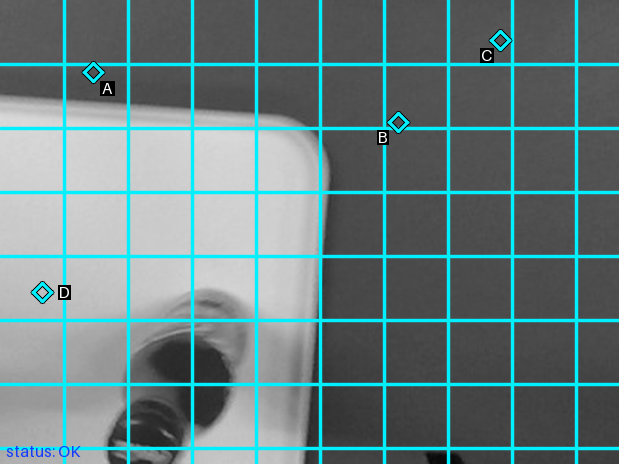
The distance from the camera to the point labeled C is 41.6 centimetres.
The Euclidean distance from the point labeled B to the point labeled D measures 23.0 centimetres.
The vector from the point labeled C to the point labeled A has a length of 23.1 centimetres.
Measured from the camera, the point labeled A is 40.8 centimetres away.
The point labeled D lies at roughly 42.1 centimetres from the camera.
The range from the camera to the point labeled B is 42.0 centimetres.
